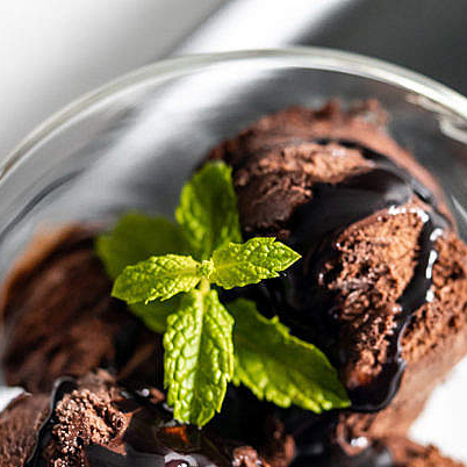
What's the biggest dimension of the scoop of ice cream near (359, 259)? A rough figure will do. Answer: around 5 cm
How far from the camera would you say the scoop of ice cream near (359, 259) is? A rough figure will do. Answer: around 26 cm
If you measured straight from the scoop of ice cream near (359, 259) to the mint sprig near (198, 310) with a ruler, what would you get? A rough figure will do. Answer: around 2 cm
